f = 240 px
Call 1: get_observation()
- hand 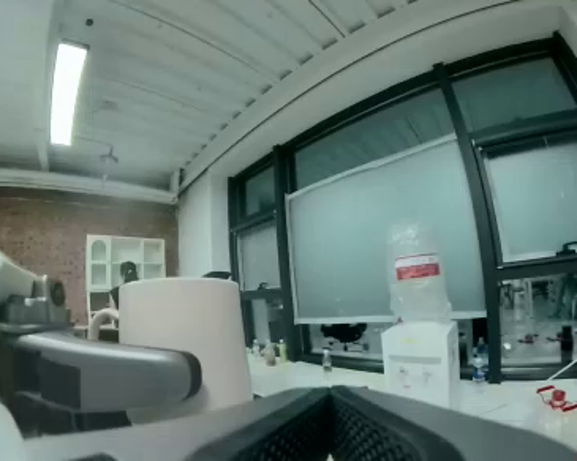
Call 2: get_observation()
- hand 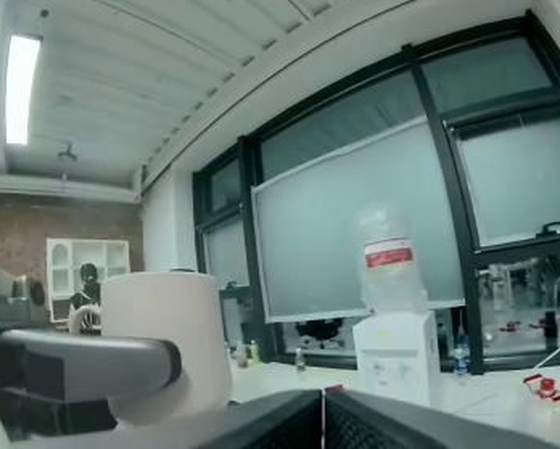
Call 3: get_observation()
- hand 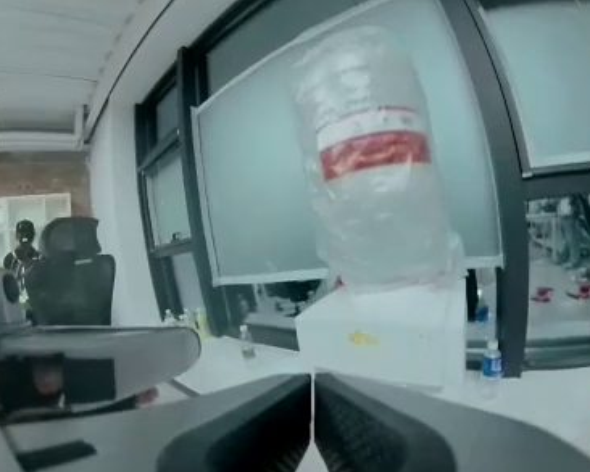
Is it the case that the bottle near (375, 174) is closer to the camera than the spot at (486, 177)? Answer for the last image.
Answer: Yep
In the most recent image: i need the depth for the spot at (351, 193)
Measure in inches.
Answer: Roughly 15.2 inches from the viewpoint.
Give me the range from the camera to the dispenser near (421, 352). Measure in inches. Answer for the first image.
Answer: I'd say 30.9 inches.
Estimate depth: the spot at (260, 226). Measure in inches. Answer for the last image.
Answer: 52.4 inches.
